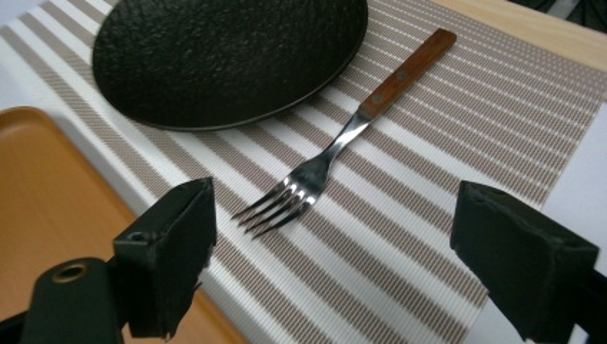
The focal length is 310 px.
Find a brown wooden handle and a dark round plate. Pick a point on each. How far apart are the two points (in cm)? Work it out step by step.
Brown wooden handle: pixel (437, 45), depth ≈ 22.0 cm
Dark round plate: pixel (208, 65), depth ≈ 23.3 cm
Gap in the image plane ≈ 16.7 cm
Depth gap = 23.3 - 22.0 = 1.3 cm
Straight-line distance = sqrt(gap in the image plane^2 + depth gap^2) = sqrt(16.7^2 + 1.3^2) = 16.8 cm
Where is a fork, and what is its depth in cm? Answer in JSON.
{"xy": [295, 192], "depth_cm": 18.6}
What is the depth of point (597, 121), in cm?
19.0
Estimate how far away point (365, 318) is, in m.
0.151
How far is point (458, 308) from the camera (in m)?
0.149
